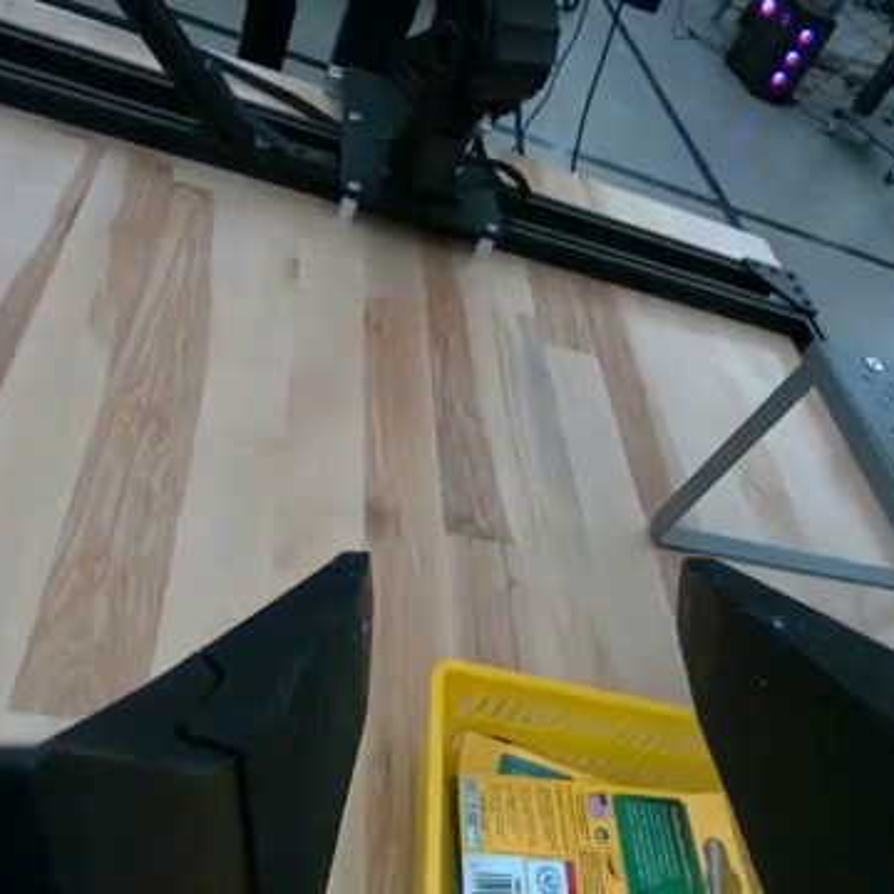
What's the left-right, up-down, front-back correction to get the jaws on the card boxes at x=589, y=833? Looks like 4.0 cm to the right, 18.4 cm down and 13.4 cm forward.
